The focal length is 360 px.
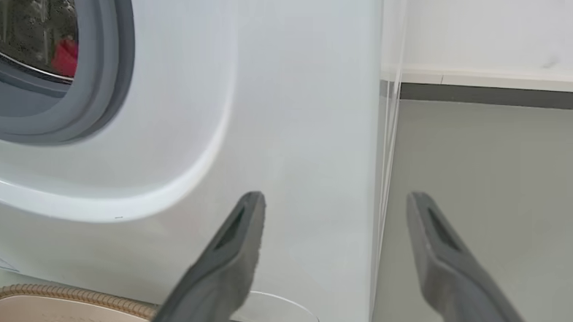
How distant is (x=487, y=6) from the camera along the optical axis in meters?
0.655

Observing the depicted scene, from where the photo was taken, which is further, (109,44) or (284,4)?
(109,44)

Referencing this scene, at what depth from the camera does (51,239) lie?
0.436 m

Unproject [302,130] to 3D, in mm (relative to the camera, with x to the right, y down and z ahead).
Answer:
(9, -18, 208)

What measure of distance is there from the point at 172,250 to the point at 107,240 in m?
0.077

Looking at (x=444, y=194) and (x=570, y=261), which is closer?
(x=570, y=261)

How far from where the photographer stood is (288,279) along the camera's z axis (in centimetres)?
34.7

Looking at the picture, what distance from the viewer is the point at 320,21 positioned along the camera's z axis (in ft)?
0.532

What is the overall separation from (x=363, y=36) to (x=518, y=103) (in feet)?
2.499

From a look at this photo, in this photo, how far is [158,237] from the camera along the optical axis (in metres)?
0.355

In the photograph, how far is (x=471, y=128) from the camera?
2.407 feet

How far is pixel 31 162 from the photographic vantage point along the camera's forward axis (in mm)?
366

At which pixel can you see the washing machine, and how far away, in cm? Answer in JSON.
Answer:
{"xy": [274, 70], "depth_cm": 18.7}

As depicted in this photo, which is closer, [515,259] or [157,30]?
[157,30]

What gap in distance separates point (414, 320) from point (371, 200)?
0.318m

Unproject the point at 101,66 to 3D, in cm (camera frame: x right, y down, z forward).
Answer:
(-11.6, -6.0, 24.5)

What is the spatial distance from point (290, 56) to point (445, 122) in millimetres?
682

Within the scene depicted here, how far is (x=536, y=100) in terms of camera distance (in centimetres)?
72.9
